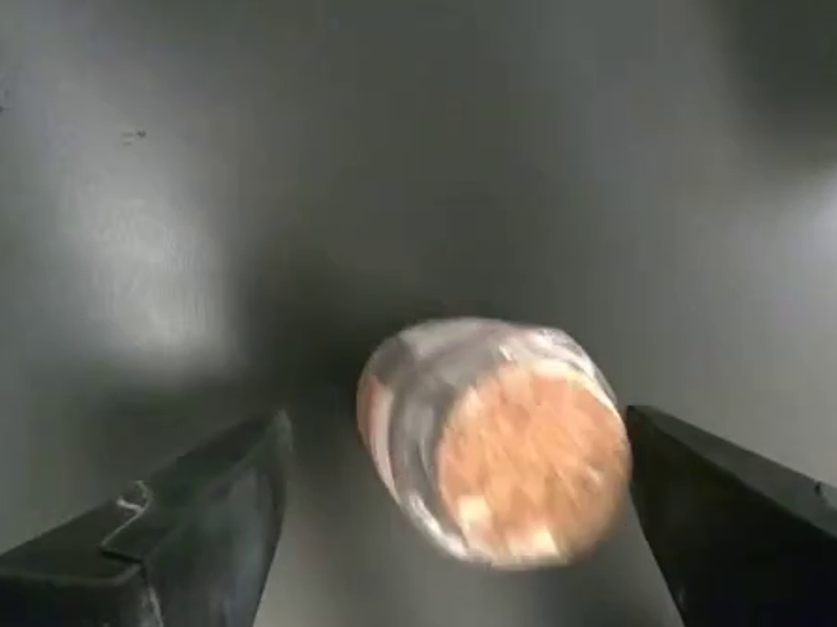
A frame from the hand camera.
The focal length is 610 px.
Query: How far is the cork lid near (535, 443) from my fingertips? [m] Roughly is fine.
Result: 0.02 m
